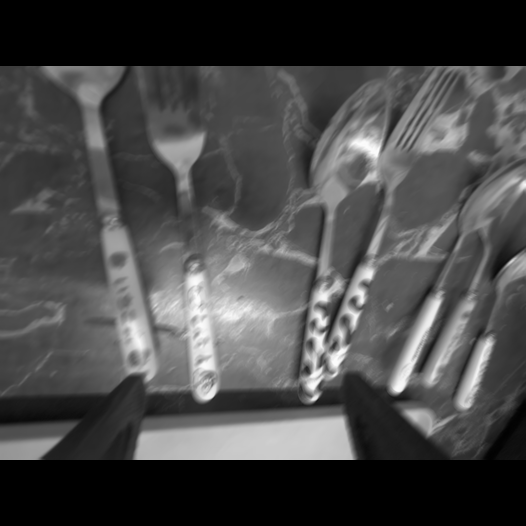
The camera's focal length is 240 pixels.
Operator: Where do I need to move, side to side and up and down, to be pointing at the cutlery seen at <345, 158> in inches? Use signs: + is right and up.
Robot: (1.9, 2.8)
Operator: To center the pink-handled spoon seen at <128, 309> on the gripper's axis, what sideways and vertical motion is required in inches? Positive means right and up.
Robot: (-2.1, 0.5)
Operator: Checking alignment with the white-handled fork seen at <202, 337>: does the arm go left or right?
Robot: left
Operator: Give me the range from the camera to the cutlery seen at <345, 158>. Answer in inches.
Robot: 4.4
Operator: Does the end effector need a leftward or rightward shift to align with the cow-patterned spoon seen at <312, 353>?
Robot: right
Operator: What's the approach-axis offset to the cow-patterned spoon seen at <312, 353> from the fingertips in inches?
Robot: 1.8
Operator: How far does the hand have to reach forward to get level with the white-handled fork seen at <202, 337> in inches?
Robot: 1.2
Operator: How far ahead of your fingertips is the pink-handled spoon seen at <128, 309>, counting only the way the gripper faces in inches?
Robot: 1.0
